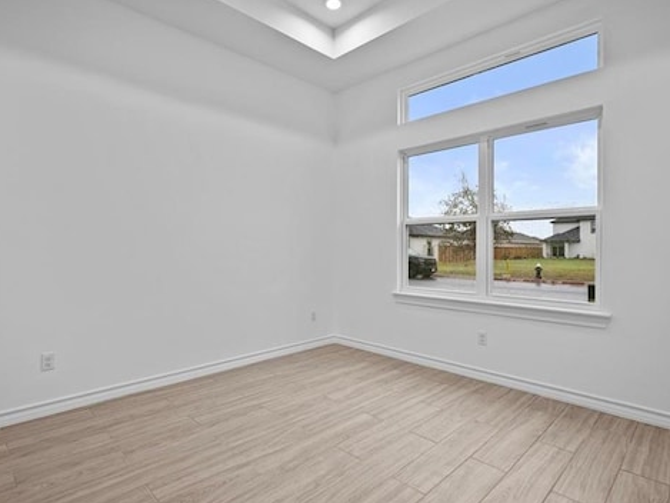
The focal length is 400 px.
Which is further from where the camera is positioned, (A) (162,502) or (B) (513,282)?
(B) (513,282)

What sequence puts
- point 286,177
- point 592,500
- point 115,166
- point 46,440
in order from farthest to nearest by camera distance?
point 286,177
point 115,166
point 46,440
point 592,500

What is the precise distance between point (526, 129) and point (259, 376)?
3.09 m

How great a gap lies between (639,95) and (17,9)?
4110 millimetres

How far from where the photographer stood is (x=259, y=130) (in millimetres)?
3906

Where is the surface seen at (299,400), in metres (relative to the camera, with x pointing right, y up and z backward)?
(-0.26, -1.11, -2.98)

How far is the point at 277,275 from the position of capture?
408cm

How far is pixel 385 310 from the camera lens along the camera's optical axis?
13.7 feet

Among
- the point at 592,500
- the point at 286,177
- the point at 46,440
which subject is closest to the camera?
the point at 592,500

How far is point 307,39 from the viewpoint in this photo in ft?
11.5

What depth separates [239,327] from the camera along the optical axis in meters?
3.78

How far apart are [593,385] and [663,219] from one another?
4.01 feet

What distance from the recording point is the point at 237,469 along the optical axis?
210 centimetres

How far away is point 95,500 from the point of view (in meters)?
1.86

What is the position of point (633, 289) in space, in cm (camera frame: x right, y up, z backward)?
(201, -25, -258)

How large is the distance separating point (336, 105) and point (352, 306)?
2361mm

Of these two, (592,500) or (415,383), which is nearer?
(592,500)

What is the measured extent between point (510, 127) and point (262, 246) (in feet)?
8.21

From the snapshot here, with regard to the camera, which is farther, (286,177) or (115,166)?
(286,177)

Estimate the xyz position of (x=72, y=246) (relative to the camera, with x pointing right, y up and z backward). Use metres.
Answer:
(-1.83, 0.04, -2.84)

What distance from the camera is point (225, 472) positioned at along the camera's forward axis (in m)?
2.07

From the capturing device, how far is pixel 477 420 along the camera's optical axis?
8.53 feet

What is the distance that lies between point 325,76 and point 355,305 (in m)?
2.51
